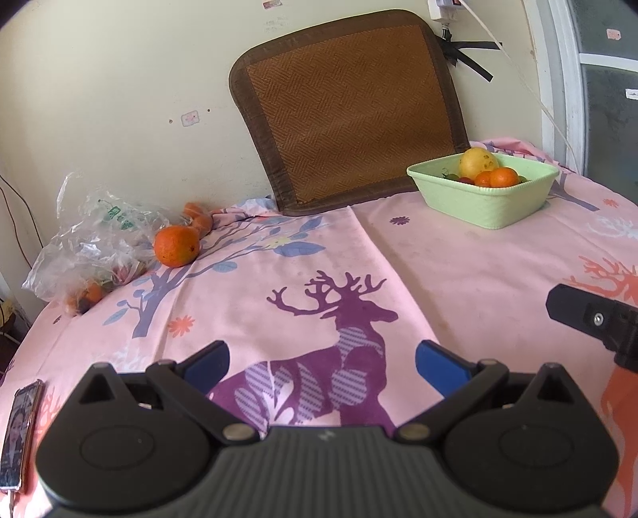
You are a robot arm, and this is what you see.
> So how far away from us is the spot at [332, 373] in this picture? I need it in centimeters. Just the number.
19.9
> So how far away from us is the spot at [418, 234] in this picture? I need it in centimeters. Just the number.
32.8
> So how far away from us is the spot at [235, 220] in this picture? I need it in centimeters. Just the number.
53.9
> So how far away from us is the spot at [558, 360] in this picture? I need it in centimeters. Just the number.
15.3
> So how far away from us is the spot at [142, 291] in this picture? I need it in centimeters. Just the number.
36.9
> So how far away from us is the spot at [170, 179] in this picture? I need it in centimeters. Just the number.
51.0
